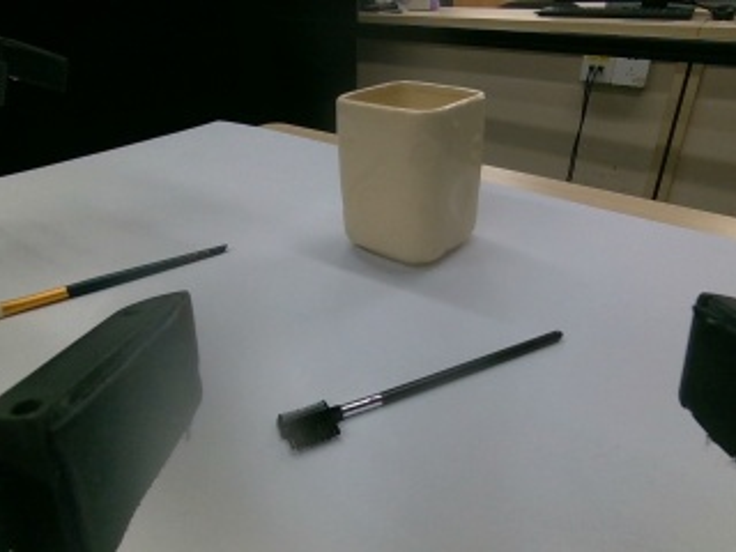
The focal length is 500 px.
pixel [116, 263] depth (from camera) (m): 0.376
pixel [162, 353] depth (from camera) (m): 0.075
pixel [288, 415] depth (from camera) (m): 0.234
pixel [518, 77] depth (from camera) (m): 1.461
